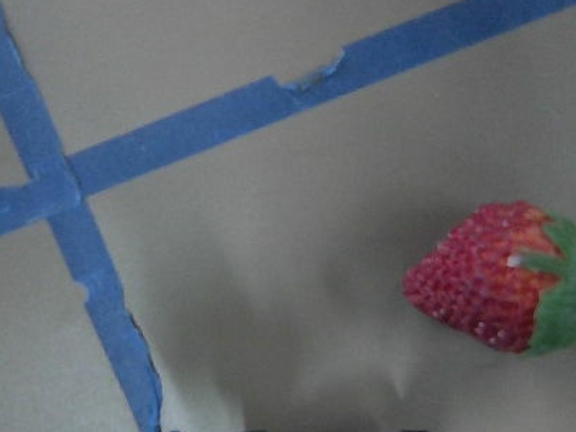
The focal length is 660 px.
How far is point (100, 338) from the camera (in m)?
0.155
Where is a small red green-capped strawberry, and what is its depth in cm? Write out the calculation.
Pixel: (513, 280)
Endpoints: (479, 340), (542, 212)
Span in the image = sqrt((542 - 479)^2 + (340 - 212)^2) = 143 px
Actual span: about 2.8 cm
Depth = focal length * actual span / span in the image = 660 * 2.8 / 143 = 12.9 cm
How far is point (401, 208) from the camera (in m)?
0.153
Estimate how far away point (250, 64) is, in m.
0.146
